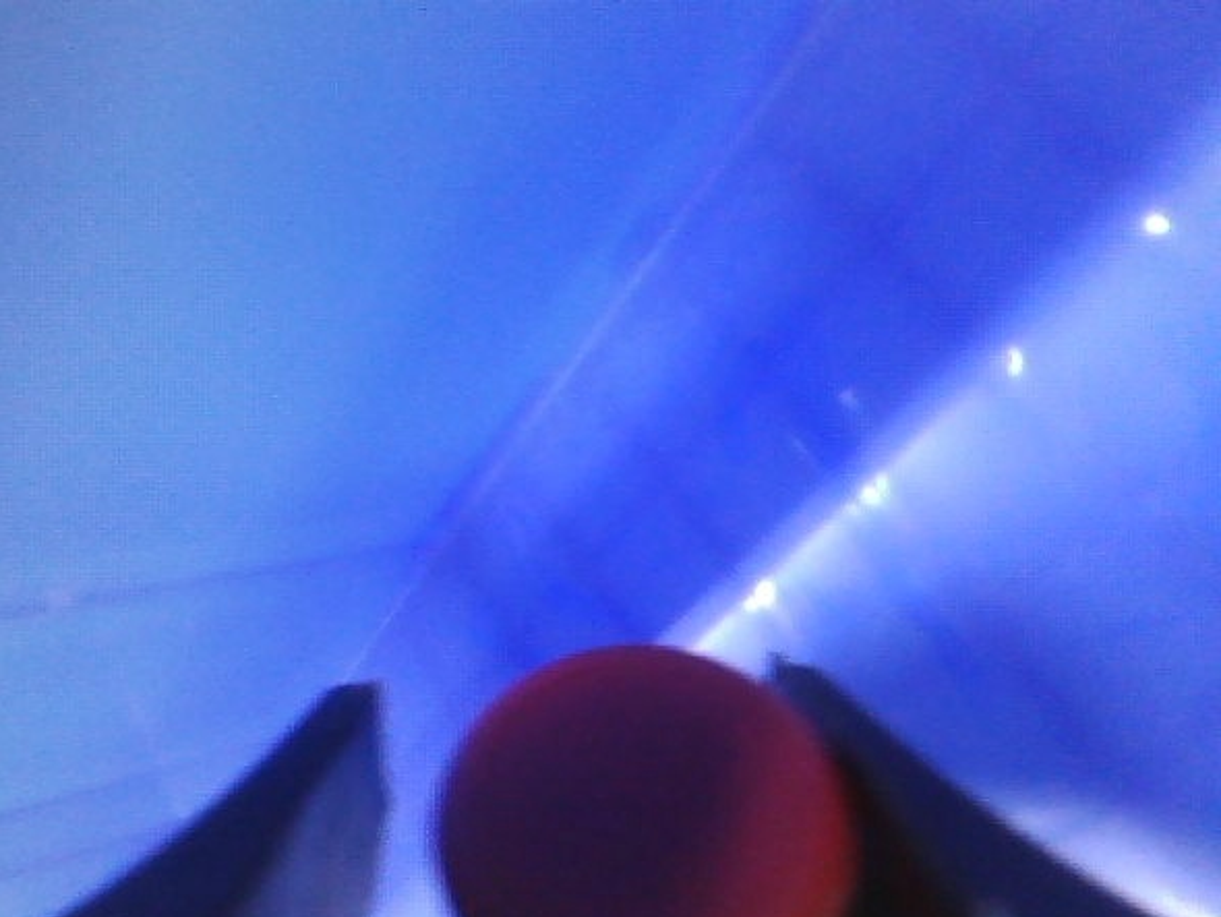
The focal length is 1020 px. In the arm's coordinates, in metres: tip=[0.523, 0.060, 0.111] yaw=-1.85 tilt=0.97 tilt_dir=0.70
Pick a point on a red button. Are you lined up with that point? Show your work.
Red button: at (646, 816)
Where the gripper would land if lowered straight down: (578, 752)
Error right in the picture ≈ 0.022 m
Error up in the picture ≈ -0.002 m
Picture right, in the arm's axes = (cos(yaw), sin(yaw)) = (cos(-1.85), sin(-1.85)) = (-0.276, -0.961)
Picture up, in the arm's axes = (-sin(yaw), cos(yaw)) = (0.961, -0.276)
Move = error right * picture right + error up * picture up = 0.022 * (-0.276, -0.961) + (-0.002) * (0.961, -0.276) = (-0.008, -0.021) m
Goal = tip + move = (0.523, 0.060) + (-0.008, -0.021) = (0.515, 0.039) m
Distance to move = sqrt((-0.008)^2 + (-0.021)^2) = 0.022 m
Lined up (within 0.02 m)? 0.022 >= 0.02, so no
